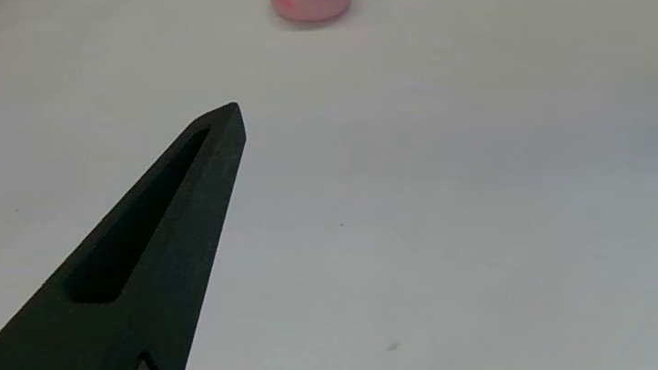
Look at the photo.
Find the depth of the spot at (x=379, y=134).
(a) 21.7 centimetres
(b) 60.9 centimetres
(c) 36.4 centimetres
(c) 36.4 centimetres
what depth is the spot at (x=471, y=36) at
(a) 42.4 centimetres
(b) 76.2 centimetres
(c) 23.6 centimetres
(a) 42.4 centimetres
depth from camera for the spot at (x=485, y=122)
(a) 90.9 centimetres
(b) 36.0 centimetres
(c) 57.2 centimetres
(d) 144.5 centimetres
(b) 36.0 centimetres
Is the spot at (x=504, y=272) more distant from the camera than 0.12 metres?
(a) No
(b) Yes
(b) Yes
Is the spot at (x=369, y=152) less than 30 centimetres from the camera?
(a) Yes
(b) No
(b) No
